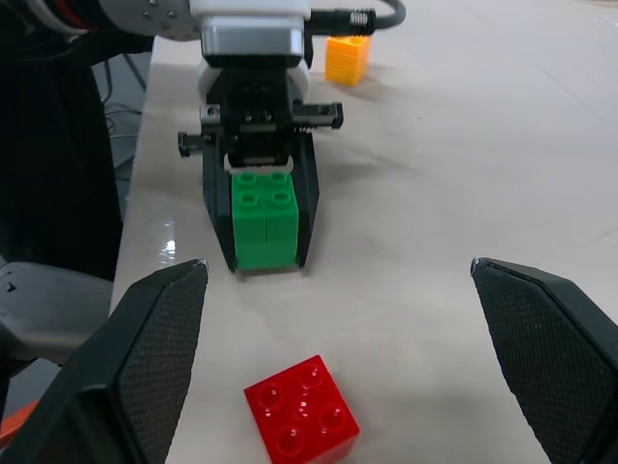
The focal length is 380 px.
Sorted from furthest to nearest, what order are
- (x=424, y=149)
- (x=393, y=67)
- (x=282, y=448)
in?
(x=393, y=67) > (x=424, y=149) > (x=282, y=448)

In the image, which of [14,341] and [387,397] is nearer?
[387,397]

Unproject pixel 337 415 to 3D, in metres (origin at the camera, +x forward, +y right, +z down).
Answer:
(0.130, 0.012, 0.063)

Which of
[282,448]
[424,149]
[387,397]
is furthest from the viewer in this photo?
[424,149]

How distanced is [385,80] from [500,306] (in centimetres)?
30.7

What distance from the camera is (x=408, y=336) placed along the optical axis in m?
0.18

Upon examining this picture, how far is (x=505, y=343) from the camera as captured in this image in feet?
0.28

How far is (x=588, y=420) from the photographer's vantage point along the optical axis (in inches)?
2.42

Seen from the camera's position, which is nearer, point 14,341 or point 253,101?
point 253,101

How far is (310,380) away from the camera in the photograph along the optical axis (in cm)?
13.6

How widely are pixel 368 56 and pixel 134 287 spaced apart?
347 mm

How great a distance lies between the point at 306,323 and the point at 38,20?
300mm

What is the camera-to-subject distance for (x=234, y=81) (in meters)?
0.19

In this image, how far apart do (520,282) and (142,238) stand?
0.20m

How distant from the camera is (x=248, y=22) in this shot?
15.5 centimetres

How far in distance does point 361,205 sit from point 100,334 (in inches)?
7.54

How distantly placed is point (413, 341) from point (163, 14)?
23.0 cm

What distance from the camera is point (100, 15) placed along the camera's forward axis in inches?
9.38

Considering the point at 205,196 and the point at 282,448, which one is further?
the point at 205,196

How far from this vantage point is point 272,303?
193 mm

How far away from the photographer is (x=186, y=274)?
0.09 m

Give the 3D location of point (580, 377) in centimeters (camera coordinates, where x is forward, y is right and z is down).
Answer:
(6.3, 4.7, 2.5)

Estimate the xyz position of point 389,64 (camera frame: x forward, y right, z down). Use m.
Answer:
(0.371, 0.084, -0.164)
